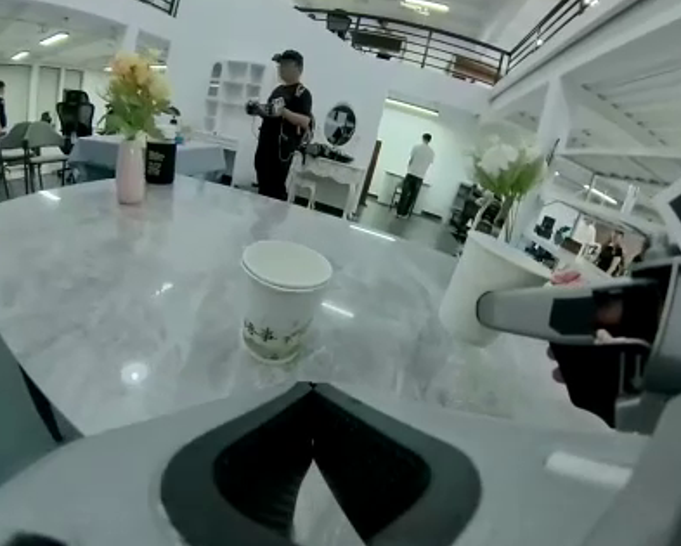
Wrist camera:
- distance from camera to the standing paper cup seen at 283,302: 17.3 cm
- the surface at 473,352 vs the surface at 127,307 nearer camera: the surface at 127,307
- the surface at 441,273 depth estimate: 52.6 cm
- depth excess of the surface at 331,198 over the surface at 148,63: 286.3 cm
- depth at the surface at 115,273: 23.2 cm
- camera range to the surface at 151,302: 21.8 cm
